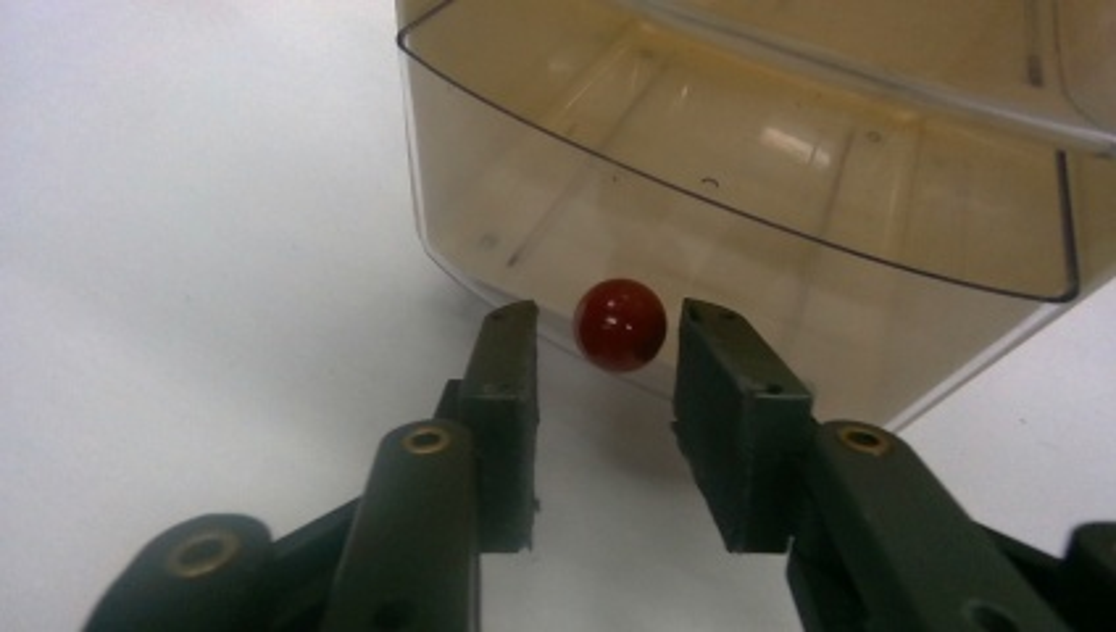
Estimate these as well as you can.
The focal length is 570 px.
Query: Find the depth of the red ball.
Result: 0.08 meters.
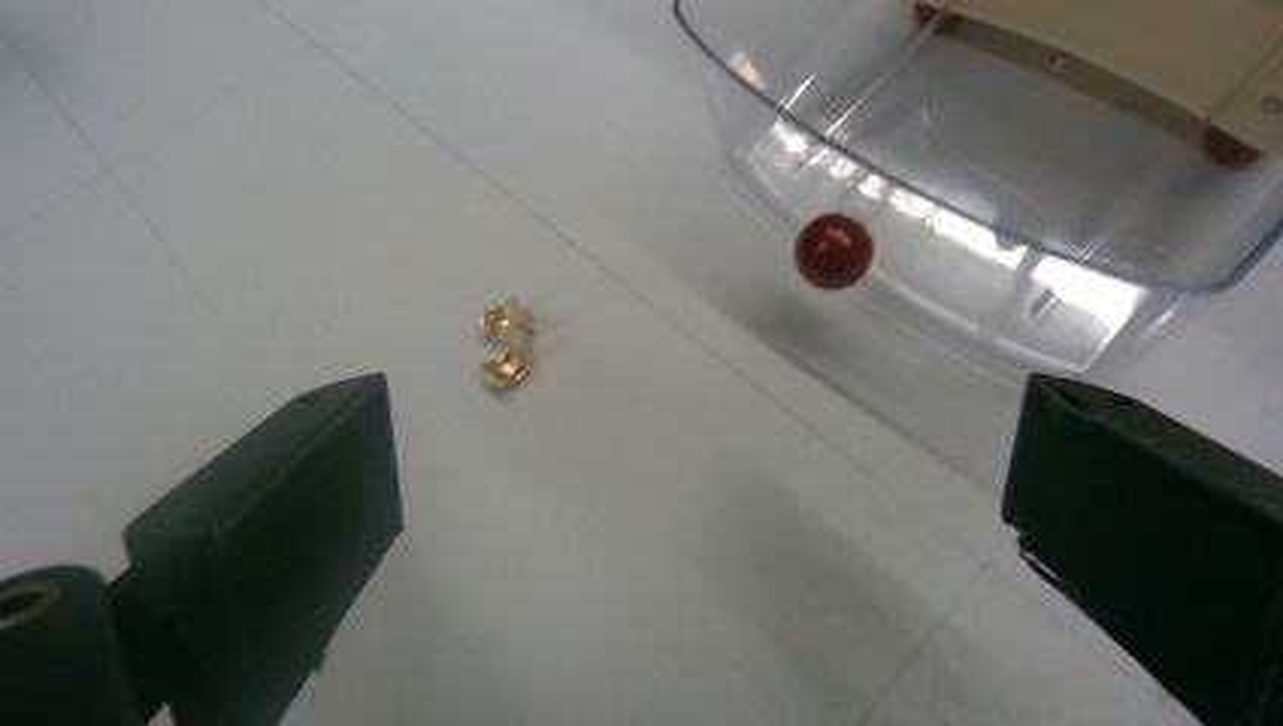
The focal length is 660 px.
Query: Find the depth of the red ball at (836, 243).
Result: 0.14 meters.
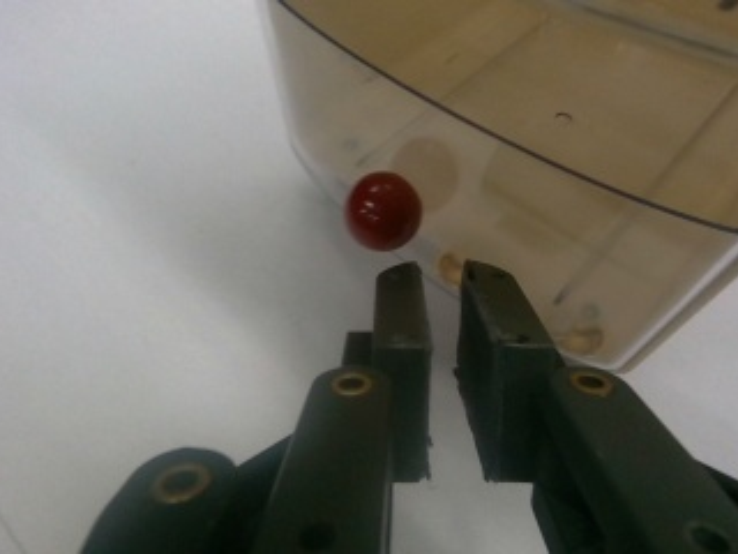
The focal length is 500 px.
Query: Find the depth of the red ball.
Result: 0.10 meters.
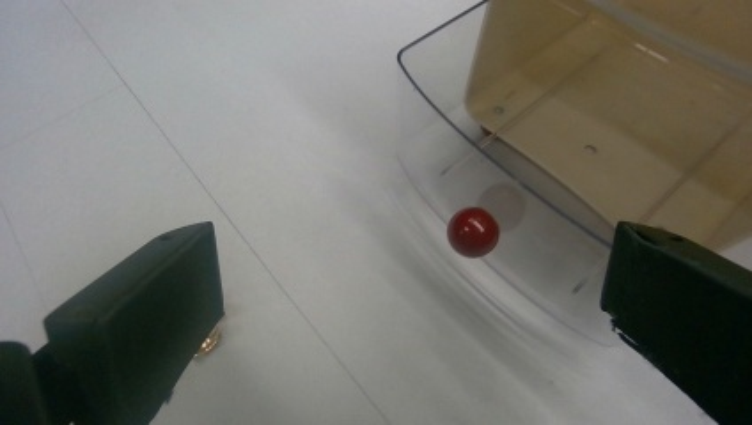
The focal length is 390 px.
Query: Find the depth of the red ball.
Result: 0.13 meters.
